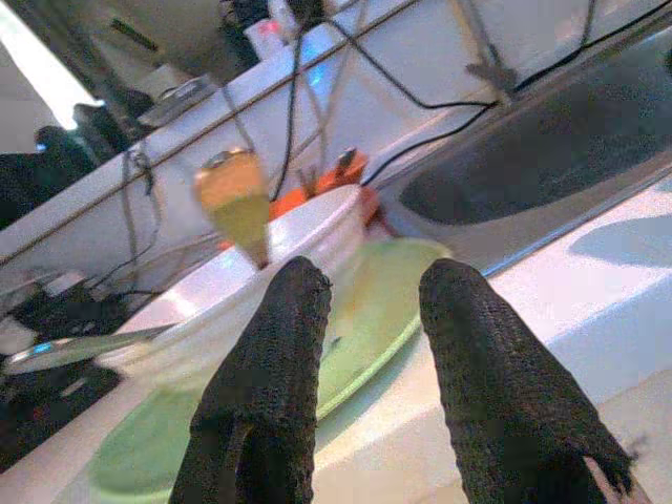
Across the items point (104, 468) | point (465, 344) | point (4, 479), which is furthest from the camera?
point (4, 479)

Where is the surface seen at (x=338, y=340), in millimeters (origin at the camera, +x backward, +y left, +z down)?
(-205, 1, 42)

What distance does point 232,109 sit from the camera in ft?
1.996

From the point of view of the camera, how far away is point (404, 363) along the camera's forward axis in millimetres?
186

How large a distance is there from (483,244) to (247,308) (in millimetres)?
150

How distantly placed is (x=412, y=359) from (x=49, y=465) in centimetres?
33.4

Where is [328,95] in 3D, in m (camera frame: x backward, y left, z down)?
(-0.609, 0.018, -0.228)

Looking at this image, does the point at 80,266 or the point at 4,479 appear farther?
the point at 80,266

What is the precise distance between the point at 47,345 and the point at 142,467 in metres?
0.105

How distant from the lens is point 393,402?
0.170 m

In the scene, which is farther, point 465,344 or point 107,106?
point 107,106

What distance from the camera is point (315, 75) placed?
0.612 metres

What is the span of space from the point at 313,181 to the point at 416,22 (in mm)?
370

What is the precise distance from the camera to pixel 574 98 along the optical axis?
0.566m

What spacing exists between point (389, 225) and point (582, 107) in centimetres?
35.8

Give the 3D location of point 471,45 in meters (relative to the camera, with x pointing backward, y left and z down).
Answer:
(-0.614, -0.191, -0.303)

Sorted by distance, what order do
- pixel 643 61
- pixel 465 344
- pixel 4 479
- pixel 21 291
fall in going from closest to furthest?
pixel 465 344, pixel 4 479, pixel 643 61, pixel 21 291

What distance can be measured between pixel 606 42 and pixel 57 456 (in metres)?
0.836

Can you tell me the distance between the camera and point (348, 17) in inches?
22.41

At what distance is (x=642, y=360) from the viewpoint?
0.165 meters

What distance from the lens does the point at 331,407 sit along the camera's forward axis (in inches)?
6.83

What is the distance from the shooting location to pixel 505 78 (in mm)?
566

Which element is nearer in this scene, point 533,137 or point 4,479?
point 4,479
